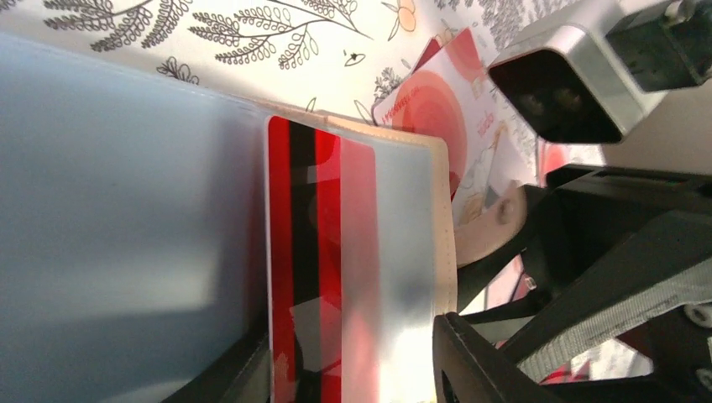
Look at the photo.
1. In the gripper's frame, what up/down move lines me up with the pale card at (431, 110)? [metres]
Shift 0.041 m up.
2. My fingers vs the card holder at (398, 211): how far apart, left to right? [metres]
Best guess: 0.012 m to the right.
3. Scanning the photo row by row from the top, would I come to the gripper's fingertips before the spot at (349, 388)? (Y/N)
Y.
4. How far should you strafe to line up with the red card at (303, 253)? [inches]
From here, 0.7 in to the left.
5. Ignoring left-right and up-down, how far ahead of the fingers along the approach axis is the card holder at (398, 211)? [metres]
That'd be 0.047 m.
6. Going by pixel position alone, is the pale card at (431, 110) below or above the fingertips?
In the photo, the pale card at (431, 110) is above the fingertips.
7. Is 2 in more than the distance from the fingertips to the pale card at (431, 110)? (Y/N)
N
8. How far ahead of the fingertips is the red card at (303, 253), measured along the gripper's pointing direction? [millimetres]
Estimated 11 mm.
